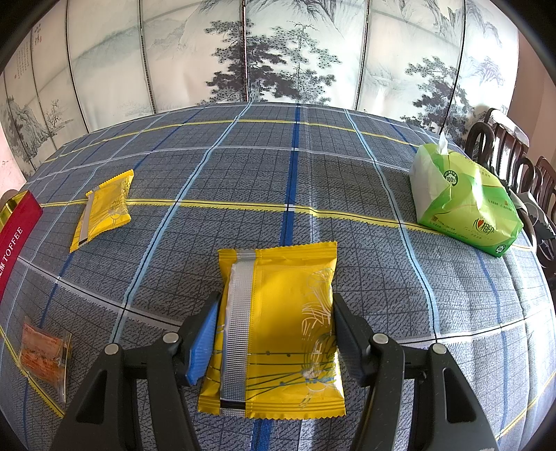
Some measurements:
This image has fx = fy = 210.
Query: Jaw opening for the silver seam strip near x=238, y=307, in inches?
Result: Just about 0.4 in.
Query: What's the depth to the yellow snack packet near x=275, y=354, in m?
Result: 0.085 m, roughly.
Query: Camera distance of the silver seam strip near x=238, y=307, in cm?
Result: It's about 9.9 cm away.
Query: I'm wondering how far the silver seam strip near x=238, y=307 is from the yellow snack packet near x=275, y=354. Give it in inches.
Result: My estimate is 1.1 in.
